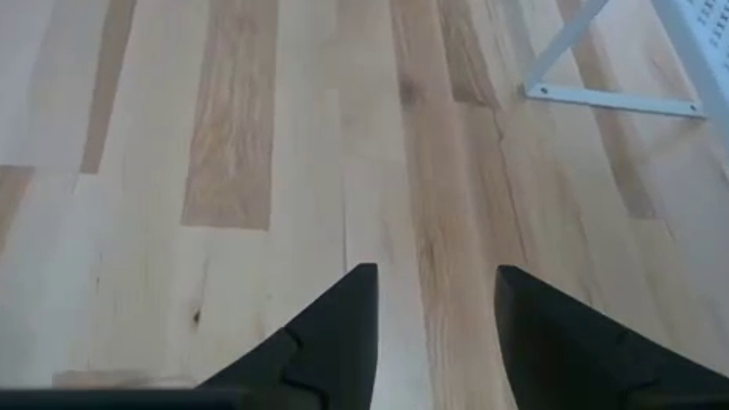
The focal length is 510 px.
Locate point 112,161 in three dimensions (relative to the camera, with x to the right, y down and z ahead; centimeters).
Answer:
(-13.5, -2.3, 28.0)

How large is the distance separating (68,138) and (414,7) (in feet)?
0.894

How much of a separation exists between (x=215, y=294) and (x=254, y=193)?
6.3 cm

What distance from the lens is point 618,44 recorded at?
0.474 m

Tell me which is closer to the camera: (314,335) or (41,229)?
(314,335)

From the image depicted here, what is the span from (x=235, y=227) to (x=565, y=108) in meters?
0.282

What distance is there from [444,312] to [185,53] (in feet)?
0.742

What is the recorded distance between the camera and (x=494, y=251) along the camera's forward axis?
324mm

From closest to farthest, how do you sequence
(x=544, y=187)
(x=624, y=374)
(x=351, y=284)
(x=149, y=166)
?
(x=624, y=374) → (x=351, y=284) → (x=149, y=166) → (x=544, y=187)

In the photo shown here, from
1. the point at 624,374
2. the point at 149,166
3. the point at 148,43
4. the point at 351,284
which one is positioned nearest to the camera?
the point at 624,374

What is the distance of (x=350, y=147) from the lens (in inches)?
12.98

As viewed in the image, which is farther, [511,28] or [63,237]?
[511,28]

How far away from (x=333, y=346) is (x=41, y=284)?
0.226 meters

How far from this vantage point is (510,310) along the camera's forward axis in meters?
0.094

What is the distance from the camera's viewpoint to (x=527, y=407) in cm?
8.7

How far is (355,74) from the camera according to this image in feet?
1.181

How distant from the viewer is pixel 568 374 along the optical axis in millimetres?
71

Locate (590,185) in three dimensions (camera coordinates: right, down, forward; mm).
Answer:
(171, -15, 377)

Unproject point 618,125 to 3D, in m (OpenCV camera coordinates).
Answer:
(0.215, -0.067, 0.419)

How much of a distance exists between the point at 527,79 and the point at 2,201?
1.163ft

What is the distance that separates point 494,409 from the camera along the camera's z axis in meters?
0.275

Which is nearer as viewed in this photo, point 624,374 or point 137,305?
point 624,374

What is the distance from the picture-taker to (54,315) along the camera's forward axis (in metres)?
0.238
